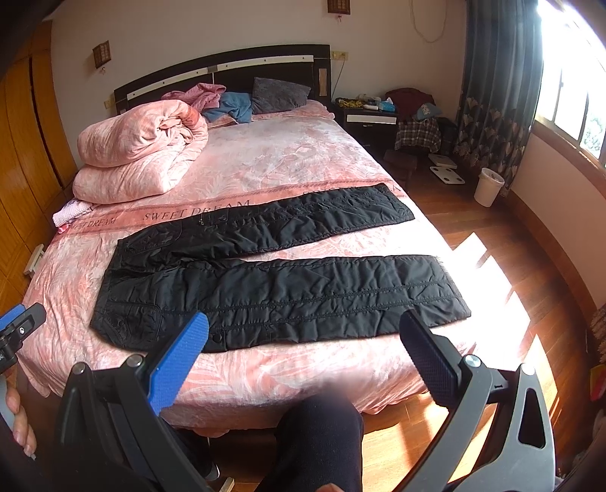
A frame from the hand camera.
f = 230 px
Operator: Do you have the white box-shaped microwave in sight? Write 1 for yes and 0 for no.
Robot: 0
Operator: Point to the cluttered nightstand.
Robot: (369, 119)
